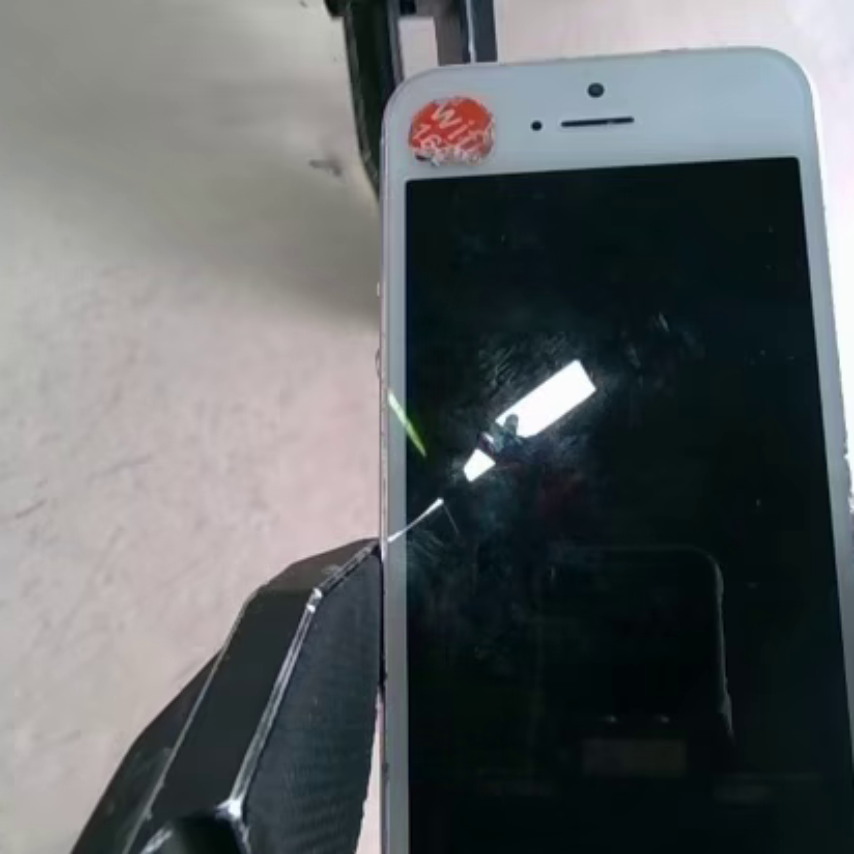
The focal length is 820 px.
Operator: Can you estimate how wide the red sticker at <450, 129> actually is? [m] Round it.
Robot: Roughly 0.01 m.
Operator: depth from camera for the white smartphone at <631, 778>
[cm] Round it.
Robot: Its depth is about 9 cm.
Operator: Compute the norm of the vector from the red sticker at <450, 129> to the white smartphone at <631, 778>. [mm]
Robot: I'd say 85 mm.
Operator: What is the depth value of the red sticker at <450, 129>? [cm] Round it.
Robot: About 11 cm.
